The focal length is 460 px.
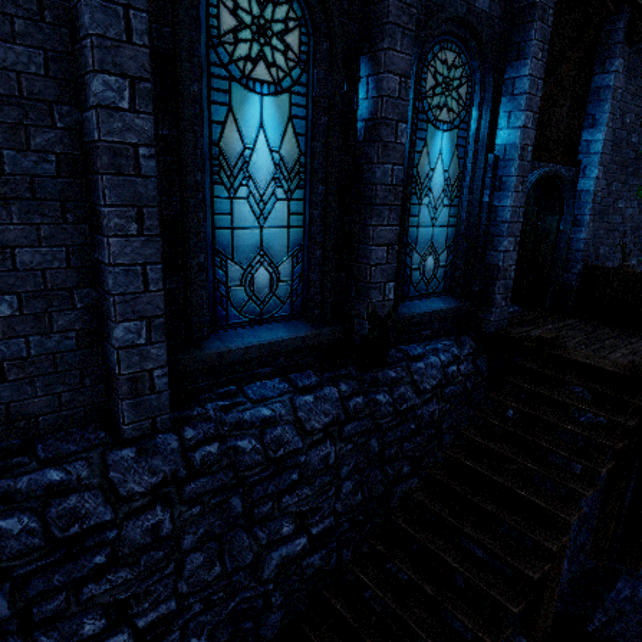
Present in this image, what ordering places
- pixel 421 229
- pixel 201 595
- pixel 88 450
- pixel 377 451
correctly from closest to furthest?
pixel 88 450, pixel 201 595, pixel 377 451, pixel 421 229

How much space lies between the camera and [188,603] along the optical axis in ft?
16.0

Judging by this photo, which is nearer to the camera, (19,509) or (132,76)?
(132,76)

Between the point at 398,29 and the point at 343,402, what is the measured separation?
4.44 metres

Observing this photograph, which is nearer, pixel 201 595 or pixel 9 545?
pixel 9 545

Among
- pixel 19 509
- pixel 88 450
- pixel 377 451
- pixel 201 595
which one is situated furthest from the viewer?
pixel 377 451

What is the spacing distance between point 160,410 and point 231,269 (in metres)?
1.65

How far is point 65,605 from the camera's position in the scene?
163 inches

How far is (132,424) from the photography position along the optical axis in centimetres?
438

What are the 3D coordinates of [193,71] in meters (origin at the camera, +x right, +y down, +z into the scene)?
(-1.16, -2.31, 4.34)

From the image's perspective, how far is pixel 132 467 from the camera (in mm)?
4375

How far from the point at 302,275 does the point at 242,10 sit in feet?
9.13

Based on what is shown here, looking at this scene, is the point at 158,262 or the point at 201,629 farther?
the point at 201,629

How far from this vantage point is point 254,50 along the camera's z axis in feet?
15.5

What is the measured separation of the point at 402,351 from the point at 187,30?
4.84 metres

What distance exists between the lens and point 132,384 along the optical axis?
429 cm

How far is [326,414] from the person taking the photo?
566 centimetres

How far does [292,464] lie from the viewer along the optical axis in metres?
5.37

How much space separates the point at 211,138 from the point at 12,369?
9.07 feet

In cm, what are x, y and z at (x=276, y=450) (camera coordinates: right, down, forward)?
(-49, 147, 529)

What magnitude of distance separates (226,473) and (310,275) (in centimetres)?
249

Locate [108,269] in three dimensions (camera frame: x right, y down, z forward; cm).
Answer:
(-175, -43, 396)

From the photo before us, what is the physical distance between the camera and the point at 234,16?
452cm
